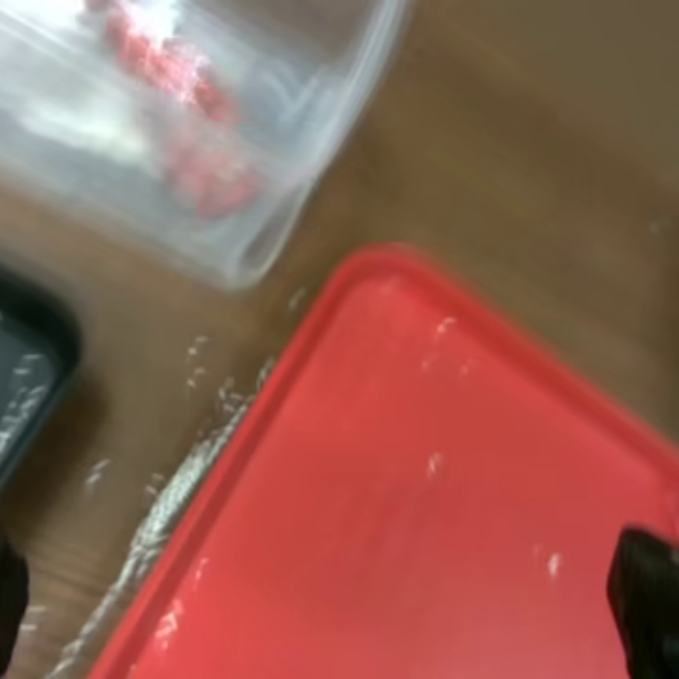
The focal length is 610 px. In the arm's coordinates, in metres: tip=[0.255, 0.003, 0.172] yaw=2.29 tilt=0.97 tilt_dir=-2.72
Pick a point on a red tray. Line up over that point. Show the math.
Red tray: at (436, 474)
Where the gripper would land: (131, 601)
Gap right in the image ≈ 0.151 m
Gap up in the image ≈ 0.067 m
Image right, in the arm's axes = (cos(yaw), sin(yaw)) = (cos(2.29), sin(2.29)) = (-0.659, 0.752)
Image up, in the arm's axes = (-sin(yaw), cos(yaw)) = (-0.752, -0.659)
Move = gap right × image right + gap up × image up = 0.151 × (-0.659, 0.752) + 0.067 × (-0.752, -0.659) = (-0.150, 0.069) m
Goal = tip + move = (0.255, 0.003) + (-0.150, 0.069) = (0.105, 0.072) m
Distance to move = √((-0.150)² + 0.069²) = 0.165 m
Lined up already (within 0.02 m)? 0.165 ≥ 0.02, so no
